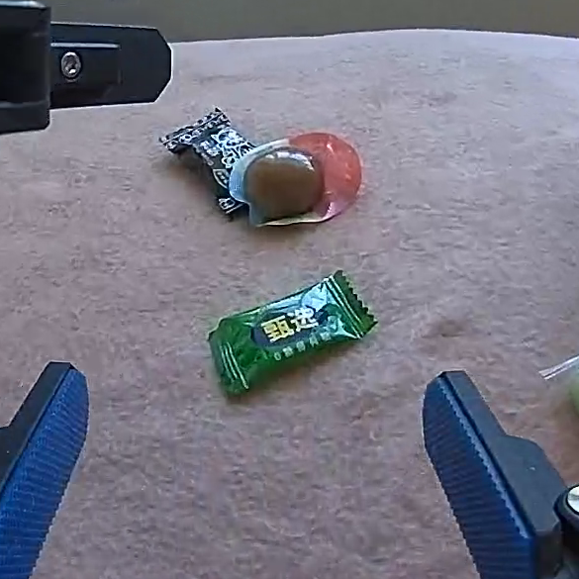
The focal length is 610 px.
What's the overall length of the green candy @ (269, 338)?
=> 1.8 in
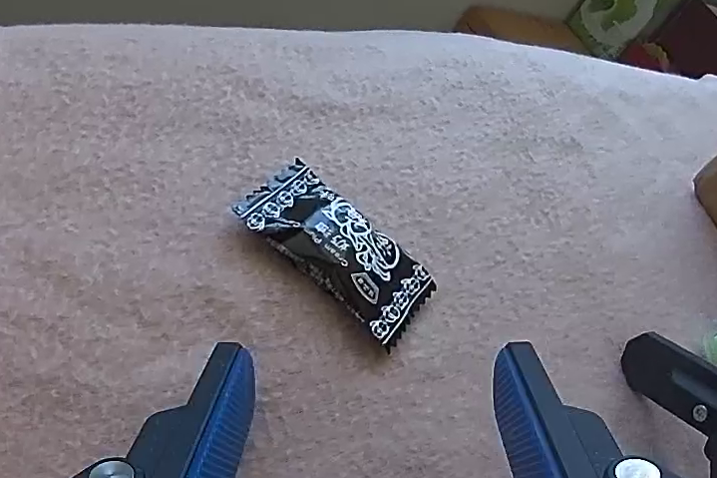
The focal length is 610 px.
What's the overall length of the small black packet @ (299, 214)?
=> 1.9 in
